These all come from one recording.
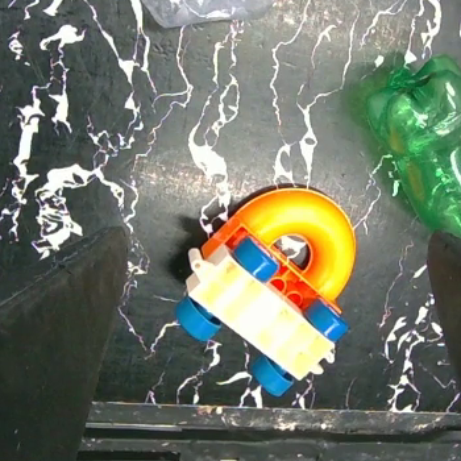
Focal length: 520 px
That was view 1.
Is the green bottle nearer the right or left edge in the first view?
Right
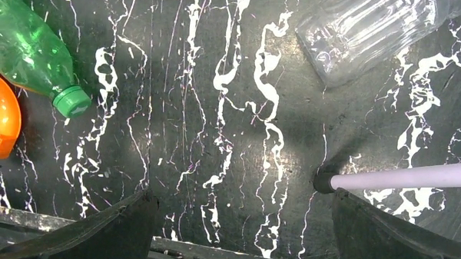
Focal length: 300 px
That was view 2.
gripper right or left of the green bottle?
Right
